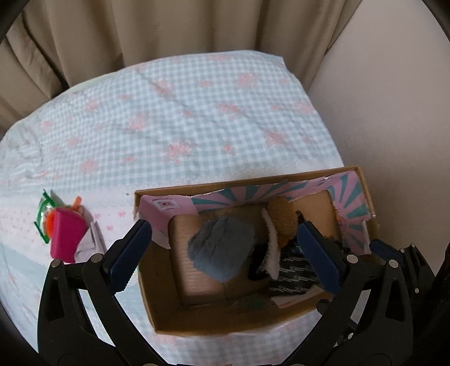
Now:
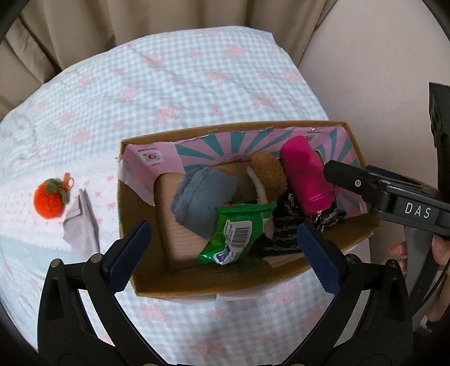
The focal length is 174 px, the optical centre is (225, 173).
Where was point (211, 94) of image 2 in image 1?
[223, 129]
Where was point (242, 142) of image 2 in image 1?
[256, 192]
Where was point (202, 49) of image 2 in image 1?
[213, 78]
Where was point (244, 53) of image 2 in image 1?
[256, 82]
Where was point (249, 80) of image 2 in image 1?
[261, 113]
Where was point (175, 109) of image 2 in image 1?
[187, 146]
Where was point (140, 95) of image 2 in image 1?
[150, 127]
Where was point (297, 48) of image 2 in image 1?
[307, 73]
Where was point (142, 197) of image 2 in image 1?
[157, 242]
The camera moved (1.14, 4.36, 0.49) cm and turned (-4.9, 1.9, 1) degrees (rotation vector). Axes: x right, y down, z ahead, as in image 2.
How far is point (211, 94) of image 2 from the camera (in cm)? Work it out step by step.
In image 1: (223, 129)
Lens distortion: too large to triangulate
Depth ≈ 31.8 cm
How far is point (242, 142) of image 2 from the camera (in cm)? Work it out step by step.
In image 1: (256, 192)
Lens distortion: small
Without the rotation = (256, 192) rotated by (4.9, -1.9, -1) degrees = (250, 176)
Disparity in y = 176 − 142 = 34 px
Pixels from centre = 176 − 173 = 3 px
Depth = (focal length × move down − pixels from centre × move ahead) ÷ disparity = (174 × 4.36 − 3 × 0.49) ÷ 34 = (758.64 − 1.47) ÷ 34 = 757.17 ÷ 34 = 22.3 cm
